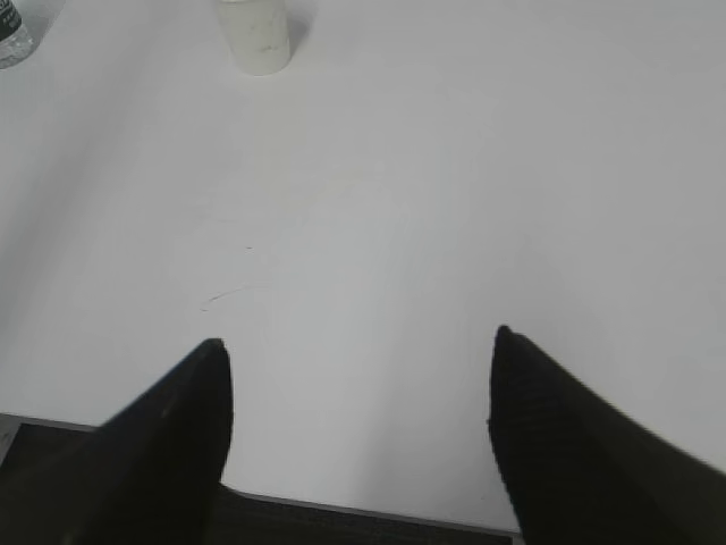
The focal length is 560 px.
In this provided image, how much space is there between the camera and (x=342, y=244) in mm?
410

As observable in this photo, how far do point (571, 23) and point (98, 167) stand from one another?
453mm

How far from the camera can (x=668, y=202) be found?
412 mm

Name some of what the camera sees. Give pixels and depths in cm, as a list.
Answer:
- cup (258,36): 49.7 cm

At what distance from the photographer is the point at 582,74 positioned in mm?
499

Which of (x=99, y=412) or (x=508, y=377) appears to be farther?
(x=99, y=412)

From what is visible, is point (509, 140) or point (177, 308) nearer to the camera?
point (177, 308)

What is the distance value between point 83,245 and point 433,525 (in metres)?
0.317

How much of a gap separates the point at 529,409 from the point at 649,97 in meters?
0.459

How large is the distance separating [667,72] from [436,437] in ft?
1.262

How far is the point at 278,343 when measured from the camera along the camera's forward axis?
14.48 inches

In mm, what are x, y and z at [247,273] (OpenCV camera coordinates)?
(-85, 15, 401)

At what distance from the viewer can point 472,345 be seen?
0.358 m

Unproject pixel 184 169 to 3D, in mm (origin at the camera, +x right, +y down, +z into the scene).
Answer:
(-150, -68, 463)

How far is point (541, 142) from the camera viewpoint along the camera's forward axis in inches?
17.93

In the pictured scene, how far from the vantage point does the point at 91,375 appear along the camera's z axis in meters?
0.363

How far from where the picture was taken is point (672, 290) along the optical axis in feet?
1.220
